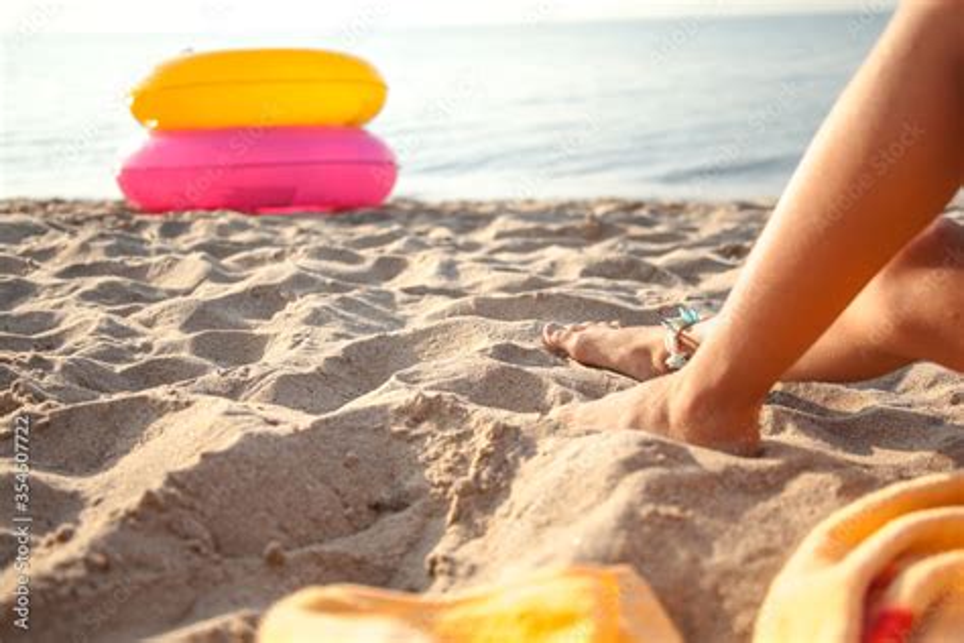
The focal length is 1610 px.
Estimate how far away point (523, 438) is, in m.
2.325
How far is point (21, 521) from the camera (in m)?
2.278
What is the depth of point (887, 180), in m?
2.137
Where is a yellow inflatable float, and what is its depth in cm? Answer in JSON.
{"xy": [259, 90], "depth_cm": 476.5}
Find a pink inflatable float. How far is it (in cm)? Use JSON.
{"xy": [259, 169], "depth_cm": 463.0}
